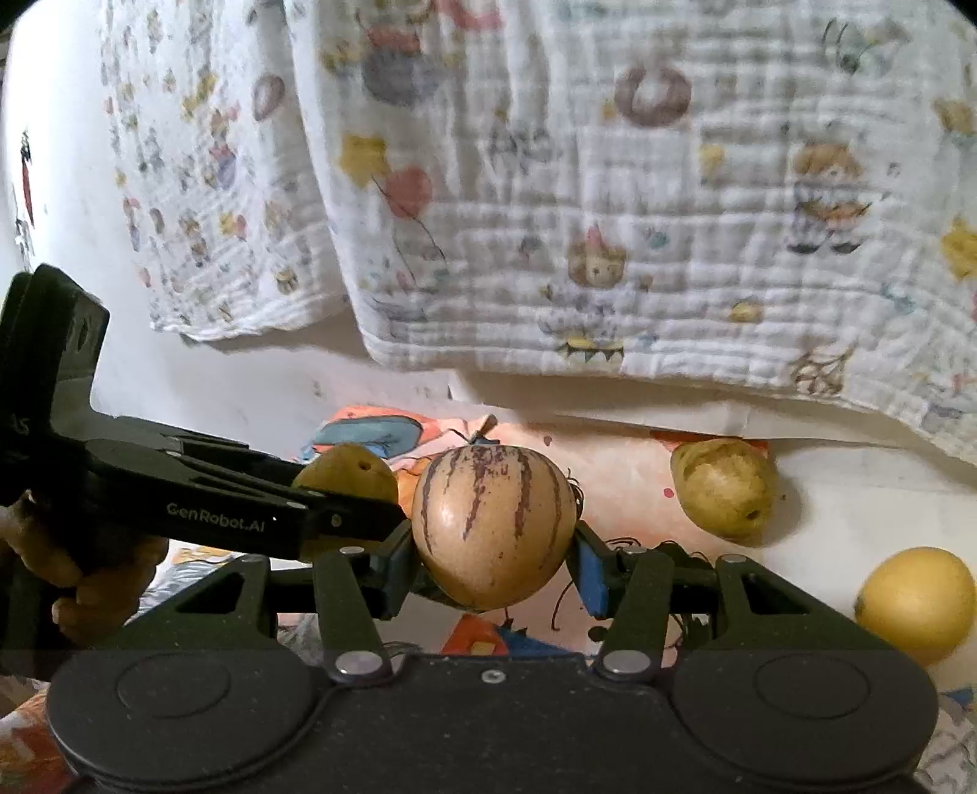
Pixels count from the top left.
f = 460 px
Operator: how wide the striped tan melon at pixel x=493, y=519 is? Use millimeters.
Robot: About 44 mm
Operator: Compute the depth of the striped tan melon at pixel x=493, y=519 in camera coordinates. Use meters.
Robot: About 0.113 m
